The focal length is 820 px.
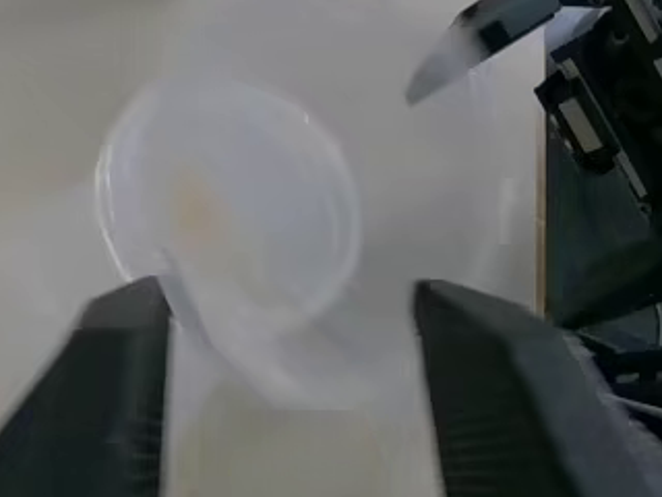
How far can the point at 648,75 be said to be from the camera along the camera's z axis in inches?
10.52

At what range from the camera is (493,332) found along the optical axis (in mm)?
82

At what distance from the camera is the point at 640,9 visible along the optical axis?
259mm

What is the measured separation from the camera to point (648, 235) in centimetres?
27.4

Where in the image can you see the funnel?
(232, 206)

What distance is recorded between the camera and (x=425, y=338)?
10.3 cm
